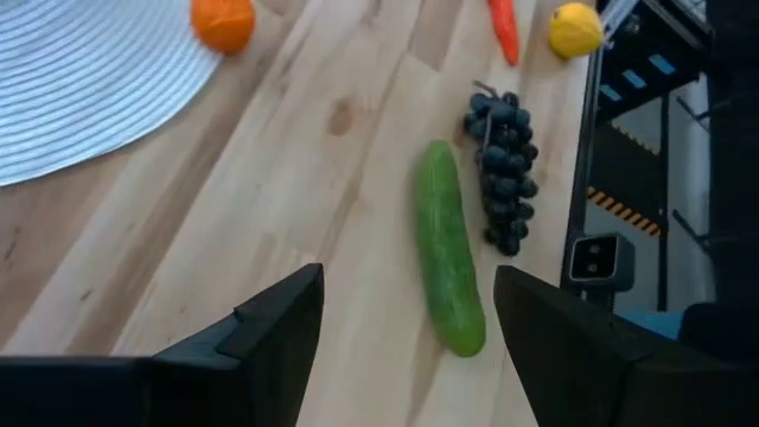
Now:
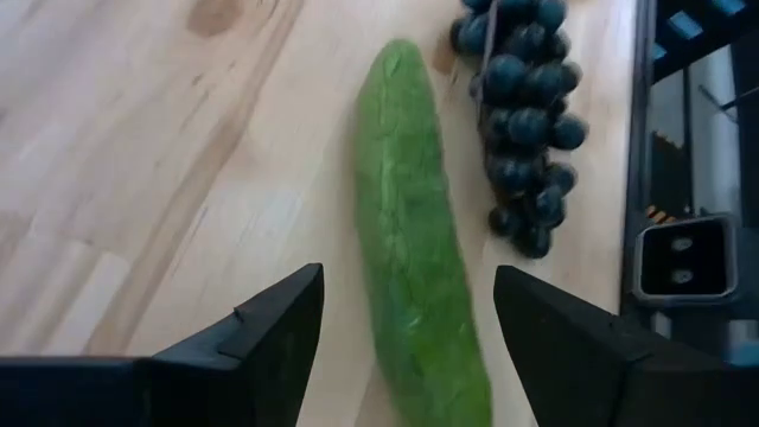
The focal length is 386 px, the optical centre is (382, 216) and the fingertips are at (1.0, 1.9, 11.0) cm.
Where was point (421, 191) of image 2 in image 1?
[453, 225]
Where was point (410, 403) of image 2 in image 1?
[446, 324]
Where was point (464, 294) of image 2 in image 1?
[473, 274]
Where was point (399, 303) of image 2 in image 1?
[442, 276]
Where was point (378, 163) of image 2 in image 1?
[432, 209]
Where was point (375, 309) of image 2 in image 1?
[427, 281]
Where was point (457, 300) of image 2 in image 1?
[469, 276]
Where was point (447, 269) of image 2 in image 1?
[465, 262]
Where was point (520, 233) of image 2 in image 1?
[502, 242]
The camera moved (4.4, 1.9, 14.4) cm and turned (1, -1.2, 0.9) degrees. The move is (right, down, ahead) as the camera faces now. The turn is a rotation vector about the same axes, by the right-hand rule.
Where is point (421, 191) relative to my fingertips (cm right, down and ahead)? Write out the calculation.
In image 1: (453, 225)
Lens distortion: small
Corrected for the turn = (453, 225) rotated by (-1, 1.2, -0.9) degrees = (462, 231)
Parallax in x = 462 - 421 = 41 px
Pixels from centre = 462 - 382 = 80 px
Depth = (focal length * move right - pixels from centre * move ahead) / parallax = (386 * 4.4 - 80 * 14.4) / 41 = (1698.4 - 1152) / 41 = 546.4 / 41 = 13.3 cm
Right of the camera = (x - centre x) * depth / focal length = (421 - 382) * 13.3 / 386 = 1.3 cm
Down from the camera = (y - centre y) * depth / focal length = (191 - 216) * 13.3 / 386 = -0.9 cm
Offset = (right, down, depth) - fingertips = (1.3, -0.9, 13.3) - (1.0, 1.9, 11.0) = (0.3, -2.8, 2.3) cm
Between the fingers? no
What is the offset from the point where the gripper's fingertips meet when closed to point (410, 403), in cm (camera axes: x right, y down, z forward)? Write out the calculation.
In image 1: (446, 324)
Lens distortion: small
Corrected for the turn = (446, 324) rotated by (-1, 1.2, -0.9) degrees = (456, 331)
Parallax in y = 331 - 403 = -72 px
Pixels from centre = 331 - 216 = 115 px
Depth = (focal length * move down - pixels from centre * move ahead) / parallax = (386 * 1.9 - 115 * 14.4) / (-72) = (733.4 - 1656) / (-72) = -922.6 / (-72) = 12.8 cm
Right of the camera = (x - centre x) * depth / focal length = (410 - 382) * 12.8 / 386 = 0.9 cm
Down from the camera = (y - centre y) * depth / focal length = (403 - 216) * 12.8 / 386 = 6.2 cm
Offset = (right, down, depth) - fingertips = (0.9, 6.2, 12.8) - (1.0, 1.9, 11.0) = (-0.1, 4.3, 1.8) cm
Between the fingers? no
